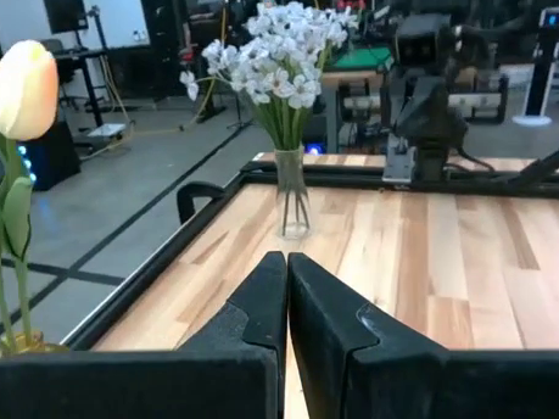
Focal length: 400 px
The vase at column 291, row 189 measures 0.050 m across.
The distance from the camera to the vase at column 291, row 189 is 0.616 m.
